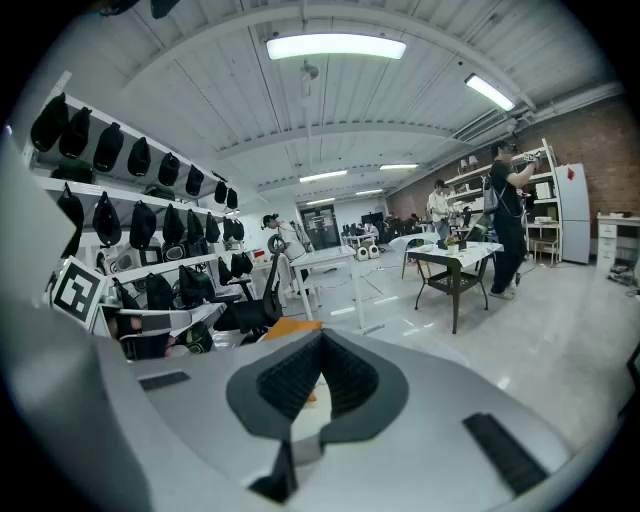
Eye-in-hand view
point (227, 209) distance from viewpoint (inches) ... 68.5
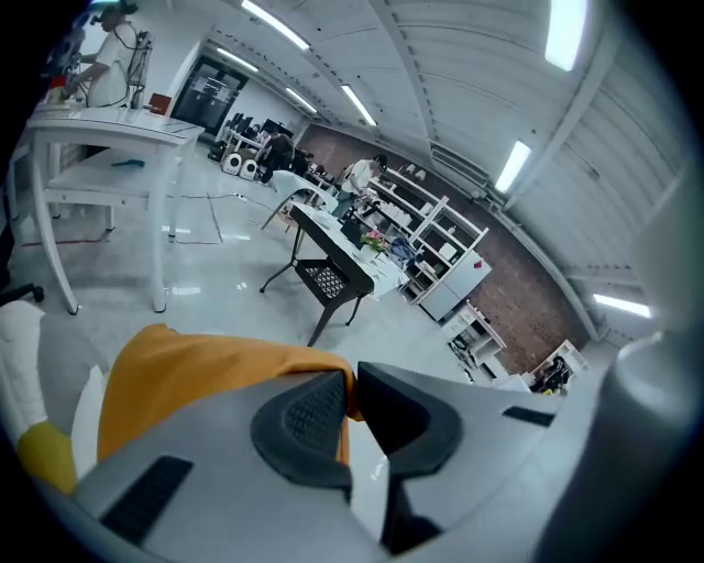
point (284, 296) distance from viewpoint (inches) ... 48.9
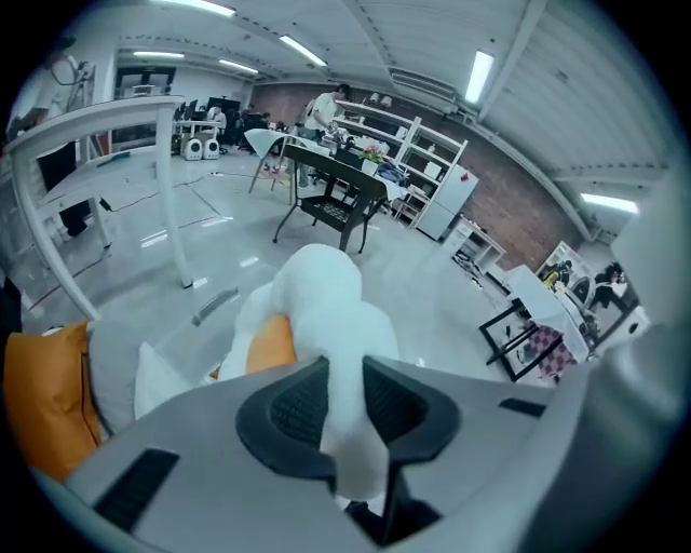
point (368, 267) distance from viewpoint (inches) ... 54.6
